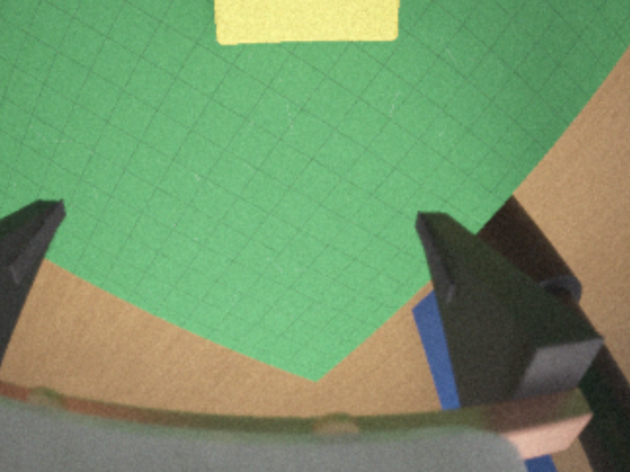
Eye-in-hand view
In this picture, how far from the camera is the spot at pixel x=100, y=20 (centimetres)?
Somewhere near 26.3 centimetres.
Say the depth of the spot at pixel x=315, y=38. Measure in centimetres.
About 25.9 centimetres from the camera.
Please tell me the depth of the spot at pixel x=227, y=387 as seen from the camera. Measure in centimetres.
Roughly 190.9 centimetres from the viewpoint.
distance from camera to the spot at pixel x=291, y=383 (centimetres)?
Approximately 191.3 centimetres.
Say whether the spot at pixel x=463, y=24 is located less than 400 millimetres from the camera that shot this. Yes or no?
Yes.
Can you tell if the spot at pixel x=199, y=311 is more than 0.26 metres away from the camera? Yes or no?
Yes.
